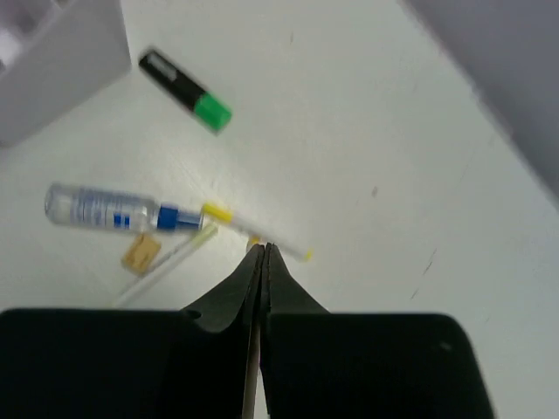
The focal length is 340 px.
Along the approach axis only, how far from the fingertips to the small tan eraser? A rough figure will do. Answer in a sentence.
For the fingertips to be even with the small tan eraser, the arm must advance 91 millimetres.
Align with the small tan eraser: left or right? Answer in a sentence.
Compared with the jaws, the small tan eraser is off to the left.
